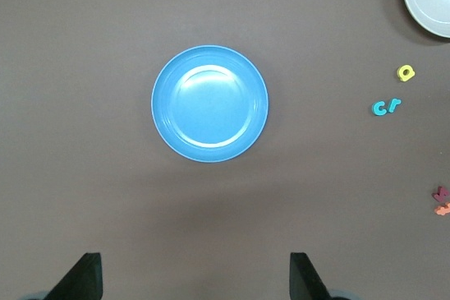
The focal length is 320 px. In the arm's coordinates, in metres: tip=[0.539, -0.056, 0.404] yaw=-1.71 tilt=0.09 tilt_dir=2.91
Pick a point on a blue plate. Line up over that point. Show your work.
Blue plate: at (209, 92)
Where the gripper would land: (212, 134)
Error right in the picture ≈ -0.003 m
Error up in the picture ≈ 0.073 m
Picture right, in the arm's axes = (cos(yaw), sin(yaw)) = (cos(-1.71), sin(-1.71)) = (-0.139, -0.990)
Picture up, in the arm's axes = (-sin(yaw), cos(yaw)) = (0.990, -0.139)
Move = error right × picture right + error up × picture up = -0.003 × (-0.139, -0.990) + 0.073 × (0.990, -0.139) = (0.073, -0.007) m
Goal = tip + move = (0.539, -0.056) + (0.073, -0.007) = (0.612, -0.063) m
Length of the move = √(0.073² + (-0.007)²) = 0.073 m
Lined up to begin with (within 0.02 m)? 0.073 ≥ 0.02, so no
